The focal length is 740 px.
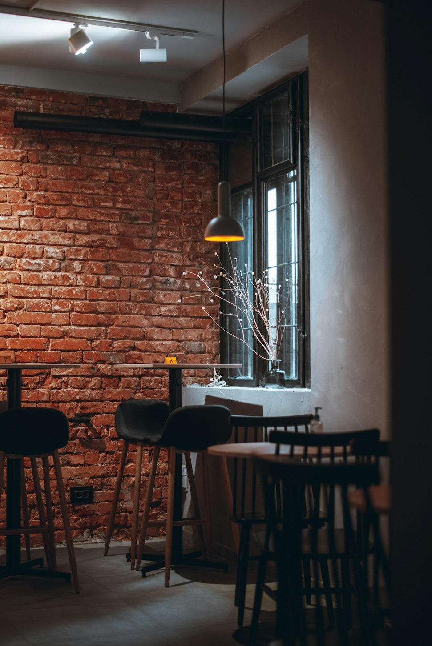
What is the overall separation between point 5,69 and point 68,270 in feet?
4.99

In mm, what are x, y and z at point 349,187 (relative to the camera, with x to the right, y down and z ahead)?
(680, -691, 3752)

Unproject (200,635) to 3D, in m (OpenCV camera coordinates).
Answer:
(-0.07, 1.41, 3.34)

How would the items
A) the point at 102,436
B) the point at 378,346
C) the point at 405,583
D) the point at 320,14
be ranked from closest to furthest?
the point at 405,583, the point at 378,346, the point at 320,14, the point at 102,436

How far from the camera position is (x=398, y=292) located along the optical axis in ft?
4.85

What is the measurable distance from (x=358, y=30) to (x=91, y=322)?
9.26 ft

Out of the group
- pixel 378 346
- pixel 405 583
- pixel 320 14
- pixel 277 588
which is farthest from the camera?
pixel 320 14

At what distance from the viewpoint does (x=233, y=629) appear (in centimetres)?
342

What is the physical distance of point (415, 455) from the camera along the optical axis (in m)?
1.45

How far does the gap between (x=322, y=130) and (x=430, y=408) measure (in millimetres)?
2832

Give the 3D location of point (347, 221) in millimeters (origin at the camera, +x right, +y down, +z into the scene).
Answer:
(669, -521, 3766)

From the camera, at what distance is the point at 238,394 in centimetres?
485

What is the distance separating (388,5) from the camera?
147 centimetres

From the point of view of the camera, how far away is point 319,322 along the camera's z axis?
13.1 ft

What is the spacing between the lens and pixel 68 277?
5444 millimetres

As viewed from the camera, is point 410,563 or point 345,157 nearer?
point 410,563

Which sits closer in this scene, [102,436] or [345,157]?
[345,157]

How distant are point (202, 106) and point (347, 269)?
253 cm

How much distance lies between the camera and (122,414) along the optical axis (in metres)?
4.89

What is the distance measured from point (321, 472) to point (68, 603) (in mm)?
2080

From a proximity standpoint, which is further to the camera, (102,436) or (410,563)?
(102,436)

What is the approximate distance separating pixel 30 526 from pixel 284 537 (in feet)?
9.69

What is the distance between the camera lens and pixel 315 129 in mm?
4094
